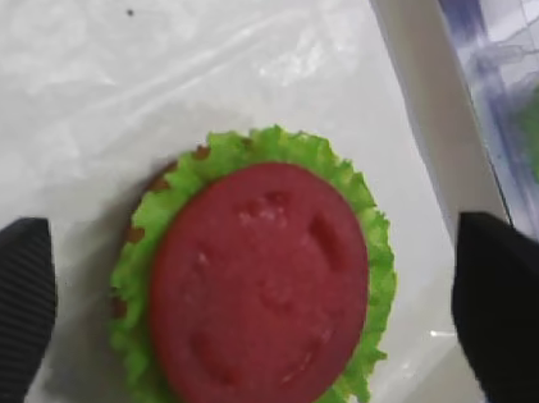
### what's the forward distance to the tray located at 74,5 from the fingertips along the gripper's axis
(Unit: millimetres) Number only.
93

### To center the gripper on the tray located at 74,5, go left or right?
left

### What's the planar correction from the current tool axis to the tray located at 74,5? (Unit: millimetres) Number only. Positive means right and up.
(-55, 30)

